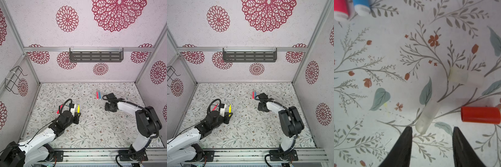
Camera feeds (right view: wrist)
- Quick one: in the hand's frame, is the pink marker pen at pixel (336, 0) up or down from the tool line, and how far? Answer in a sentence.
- Viewed through the wrist-mounted camera, the pink marker pen at pixel (336, 0) is displaced vertically from the gripper's boresight by 4.1in up.
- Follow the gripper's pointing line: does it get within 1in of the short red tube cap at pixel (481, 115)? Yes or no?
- no
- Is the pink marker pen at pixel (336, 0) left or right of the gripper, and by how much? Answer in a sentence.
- The side-to-side move that centers the gripper on the pink marker pen at pixel (336, 0) is 4.1in left.
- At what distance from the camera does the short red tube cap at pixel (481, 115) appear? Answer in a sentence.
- Seen from the camera, the short red tube cap at pixel (481, 115) lies at a depth of 4.2in.
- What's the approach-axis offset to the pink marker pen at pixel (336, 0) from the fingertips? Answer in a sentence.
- The forward offset of the pink marker pen at pixel (336, 0) from the gripper's fingertips along the gripper's axis is 3.0in.
